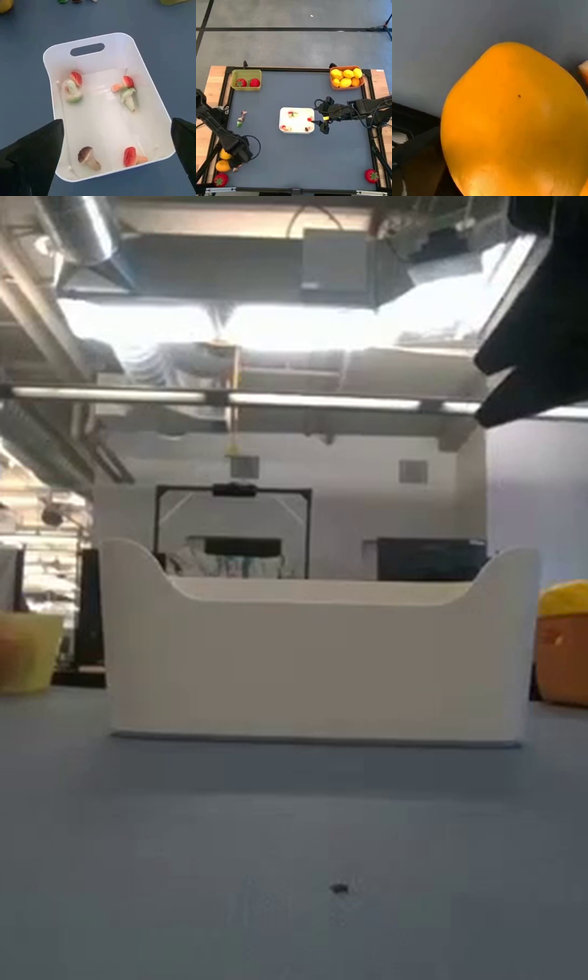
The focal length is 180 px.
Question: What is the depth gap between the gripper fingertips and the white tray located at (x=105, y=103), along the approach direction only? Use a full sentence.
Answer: In the pointing direction, the distance still to close between the jaws and the white tray located at (x=105, y=103) is 18.4 centimetres.

